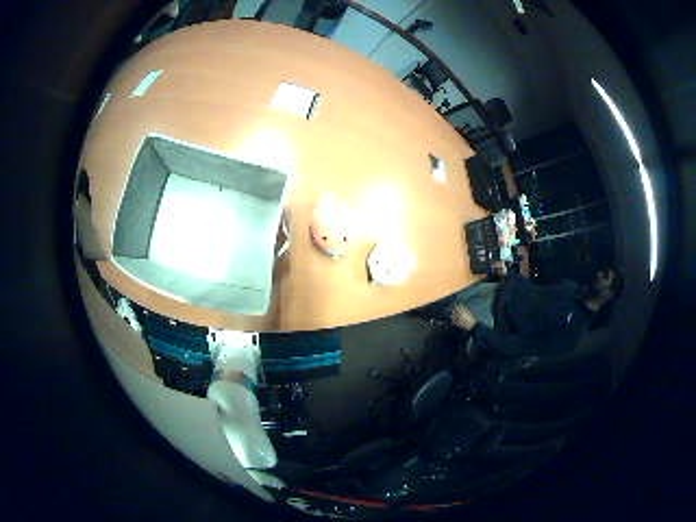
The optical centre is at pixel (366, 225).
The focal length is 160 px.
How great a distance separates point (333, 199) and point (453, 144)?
1.22 meters

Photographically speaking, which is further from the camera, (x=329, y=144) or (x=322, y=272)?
(x=329, y=144)

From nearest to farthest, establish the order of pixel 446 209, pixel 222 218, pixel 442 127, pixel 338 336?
1. pixel 222 218
2. pixel 338 336
3. pixel 446 209
4. pixel 442 127

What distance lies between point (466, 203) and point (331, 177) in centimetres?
99.8

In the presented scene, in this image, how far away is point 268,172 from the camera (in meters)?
0.25

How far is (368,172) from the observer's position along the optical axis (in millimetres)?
573

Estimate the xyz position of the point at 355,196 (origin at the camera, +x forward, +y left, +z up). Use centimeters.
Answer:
(52.1, 4.0, 8.2)

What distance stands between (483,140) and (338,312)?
1.97 meters

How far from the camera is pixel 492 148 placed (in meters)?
2.18

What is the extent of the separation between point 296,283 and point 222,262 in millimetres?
186

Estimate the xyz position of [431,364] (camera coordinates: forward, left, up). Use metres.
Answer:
(1.542, -0.813, -1.812)

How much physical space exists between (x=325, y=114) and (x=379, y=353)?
5.812 ft

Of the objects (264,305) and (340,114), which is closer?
(264,305)

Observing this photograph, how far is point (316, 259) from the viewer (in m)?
0.41

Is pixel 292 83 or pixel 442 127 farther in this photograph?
pixel 442 127

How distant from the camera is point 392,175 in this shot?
0.64 metres

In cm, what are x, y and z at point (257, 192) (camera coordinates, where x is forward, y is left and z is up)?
(32.5, 25.4, 6.8)

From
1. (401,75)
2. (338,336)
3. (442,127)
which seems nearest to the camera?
(338,336)

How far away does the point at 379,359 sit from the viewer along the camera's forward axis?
3.959ft

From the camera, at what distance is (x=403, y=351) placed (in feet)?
4.40

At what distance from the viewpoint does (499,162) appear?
2.05 metres

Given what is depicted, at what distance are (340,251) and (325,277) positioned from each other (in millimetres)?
97

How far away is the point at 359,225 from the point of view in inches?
20.02
